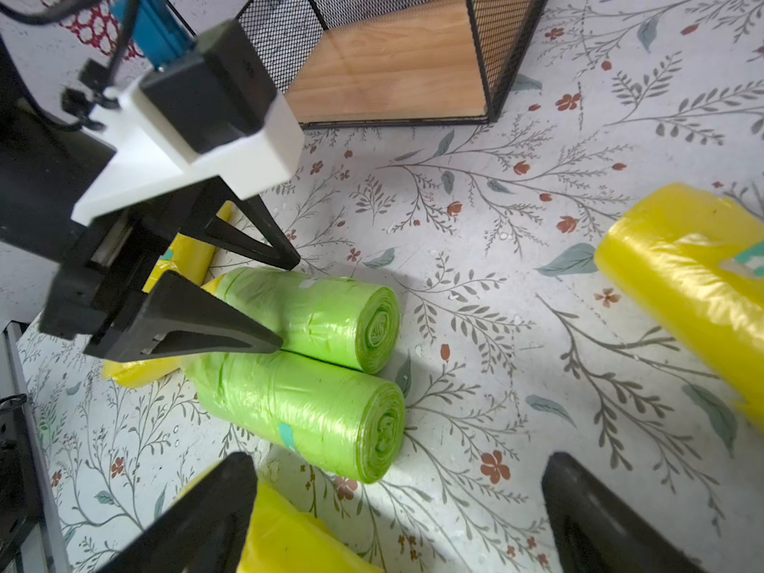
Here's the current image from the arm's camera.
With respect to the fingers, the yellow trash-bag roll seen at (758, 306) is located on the right.
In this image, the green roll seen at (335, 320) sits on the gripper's left.
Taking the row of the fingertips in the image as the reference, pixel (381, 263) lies above it.
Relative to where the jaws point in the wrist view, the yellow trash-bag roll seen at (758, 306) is 31 mm up.
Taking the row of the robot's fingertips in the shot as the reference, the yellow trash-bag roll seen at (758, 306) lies above it.
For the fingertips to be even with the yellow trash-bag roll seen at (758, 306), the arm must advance 38 mm.
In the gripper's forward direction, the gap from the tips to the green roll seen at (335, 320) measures 96 mm.
